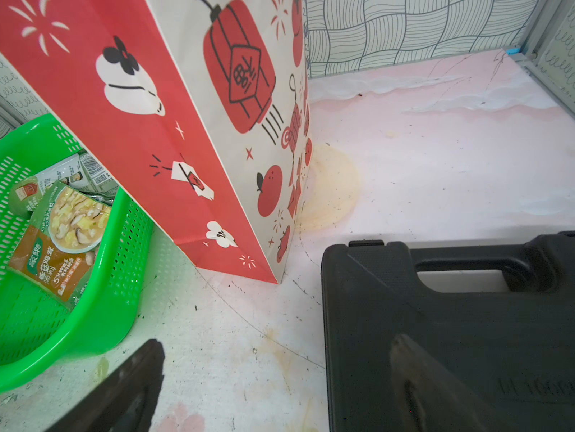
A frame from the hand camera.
<question>To keep a napkin apart from the black case @ x=529, y=344, which side of the photo, left or right, should it be placed on?</question>
<answer>Left</answer>
<question>Should the camera swing right or left to carry the black case @ x=529, y=344 away from the centre of the view?</question>
<answer>Left</answer>
<question>To keep a napkin apart from the basket @ x=5, y=330, which side of the photo, right or left, should it be placed on?</question>
<answer>Right</answer>
